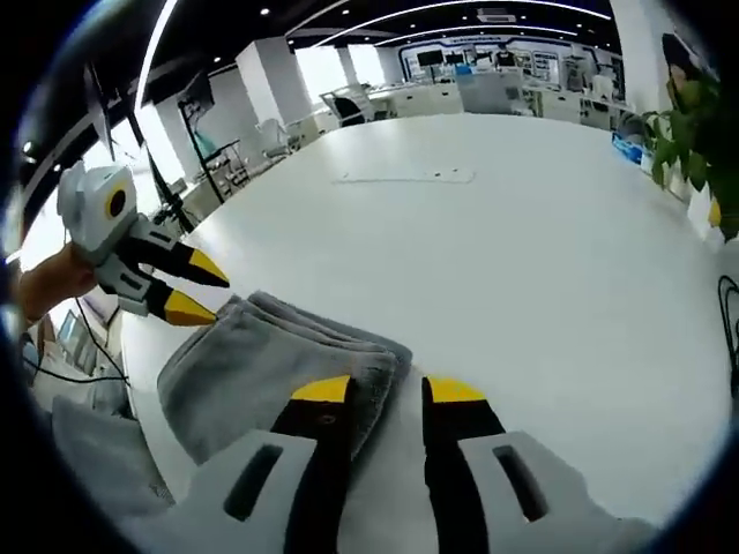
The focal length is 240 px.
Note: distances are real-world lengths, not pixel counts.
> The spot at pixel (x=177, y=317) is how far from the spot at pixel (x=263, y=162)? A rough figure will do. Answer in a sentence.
In the real scene, the spot at pixel (x=263, y=162) and the spot at pixel (x=177, y=317) are separated by 3502 mm, point to point.
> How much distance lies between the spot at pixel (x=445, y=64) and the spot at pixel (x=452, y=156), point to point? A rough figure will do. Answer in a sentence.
The direct distance between the spot at pixel (x=445, y=64) and the spot at pixel (x=452, y=156) works out to 5685 mm.
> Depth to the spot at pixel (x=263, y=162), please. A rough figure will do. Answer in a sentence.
The range from the camera to the spot at pixel (x=263, y=162) is 2906 mm.
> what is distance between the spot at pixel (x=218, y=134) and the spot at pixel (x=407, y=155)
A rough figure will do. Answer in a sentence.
As the crow flies, the spot at pixel (x=218, y=134) to the spot at pixel (x=407, y=155) is 4626 mm.
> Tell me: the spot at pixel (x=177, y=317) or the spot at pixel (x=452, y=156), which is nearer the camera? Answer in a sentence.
Comparing how far the spot at pixel (x=177, y=317) and the spot at pixel (x=452, y=156) are from the camera, the nearer is the spot at pixel (x=177, y=317).
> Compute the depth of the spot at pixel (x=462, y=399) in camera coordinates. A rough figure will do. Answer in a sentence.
The camera sees the spot at pixel (x=462, y=399) at a depth of 83 mm.
